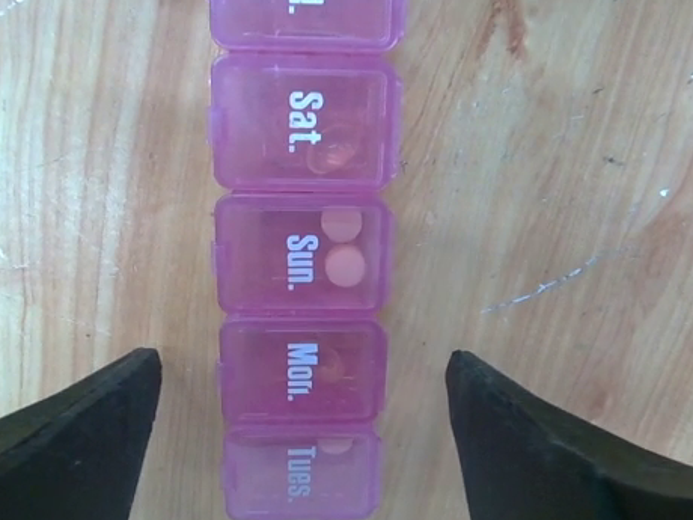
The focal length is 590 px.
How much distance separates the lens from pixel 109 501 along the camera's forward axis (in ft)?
0.38

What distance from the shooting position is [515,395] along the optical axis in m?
0.11

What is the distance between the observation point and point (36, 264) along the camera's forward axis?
0.15 m

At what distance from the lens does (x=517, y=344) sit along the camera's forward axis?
0.17 m

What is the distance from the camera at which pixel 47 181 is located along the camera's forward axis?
14.4 cm

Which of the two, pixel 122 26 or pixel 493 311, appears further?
pixel 493 311

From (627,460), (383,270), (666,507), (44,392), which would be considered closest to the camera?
(666,507)

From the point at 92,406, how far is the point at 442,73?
0.358 ft

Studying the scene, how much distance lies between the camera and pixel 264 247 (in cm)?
13.0

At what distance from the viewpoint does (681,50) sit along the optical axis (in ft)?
0.49

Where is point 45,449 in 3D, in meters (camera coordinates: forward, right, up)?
(0.089, -0.047, -0.030)

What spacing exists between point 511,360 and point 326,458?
0.199ft

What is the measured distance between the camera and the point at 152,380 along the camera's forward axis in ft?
0.48

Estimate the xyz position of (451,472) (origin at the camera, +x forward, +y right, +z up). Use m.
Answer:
(0.175, 0.032, -0.064)

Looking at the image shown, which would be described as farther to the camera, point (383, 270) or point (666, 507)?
point (383, 270)

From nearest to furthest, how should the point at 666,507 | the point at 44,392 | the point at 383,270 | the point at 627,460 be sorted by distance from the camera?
the point at 666,507 → the point at 627,460 → the point at 383,270 → the point at 44,392

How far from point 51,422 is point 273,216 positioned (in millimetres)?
60

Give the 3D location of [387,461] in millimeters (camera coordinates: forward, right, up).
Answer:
(172, 12, -60)

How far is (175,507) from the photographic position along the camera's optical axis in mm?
170

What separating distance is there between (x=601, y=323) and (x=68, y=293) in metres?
0.15

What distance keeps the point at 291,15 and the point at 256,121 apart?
0.071ft

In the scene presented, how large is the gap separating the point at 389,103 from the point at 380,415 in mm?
89

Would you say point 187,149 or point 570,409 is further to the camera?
point 570,409
